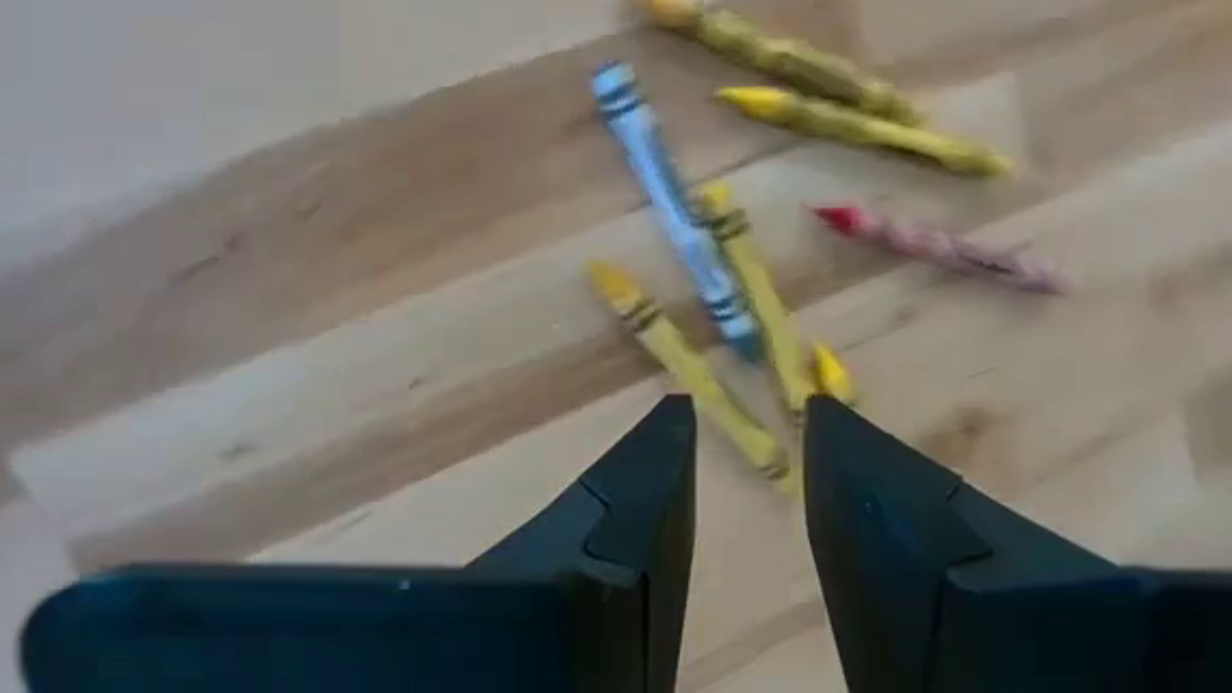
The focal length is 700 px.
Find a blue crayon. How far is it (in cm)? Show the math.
Location: (631, 120)
Endpoints: (604, 68), (756, 360)
Size in pixels = sqrt((756 - 604)^2 + (360 - 68)^2) = 329 px
Physical size ≈ 8.8 cm
Depth = focal length * physical size / size in pixels = 700 * 8.8 / 329 = 18.7 cm
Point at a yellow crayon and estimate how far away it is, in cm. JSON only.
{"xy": [819, 118], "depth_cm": 19.1}
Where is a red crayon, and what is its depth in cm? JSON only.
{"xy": [919, 241], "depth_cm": 20.9}
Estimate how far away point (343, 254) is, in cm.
16.5
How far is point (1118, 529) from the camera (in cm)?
25.8
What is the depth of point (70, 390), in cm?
15.3
